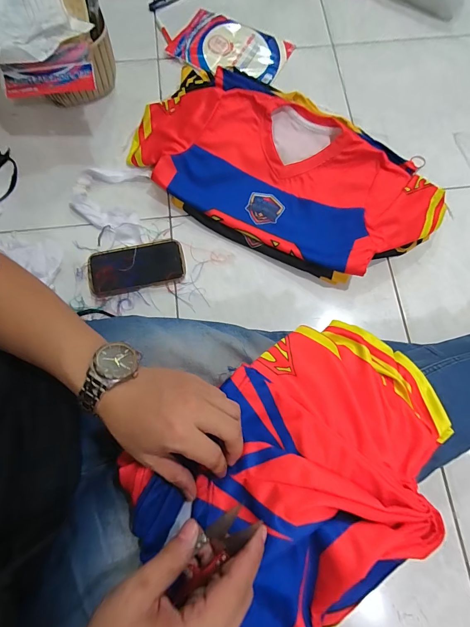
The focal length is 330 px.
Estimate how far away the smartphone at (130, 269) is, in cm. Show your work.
Opposite edges: (87, 277), (184, 258)
Physical span across the view ≈ 17.9 cm
Span in the image = √((184 − 87)² + (277 − 258)²) = 99 px
Distance = focal length × physical span / span in the image = 330 × 17.9 / 99 = 59.7 cm
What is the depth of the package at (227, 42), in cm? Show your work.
Opposite edges: (160, 25), (278, 72)
Physical span across the view ≈ 29.4 cm
Span in the image = √((278 − 160)² + (72 − 25)²) = 127 px
Distance = focal length × physical span / span in the image = 330 × 29.4 / 127 = 76.4 cm
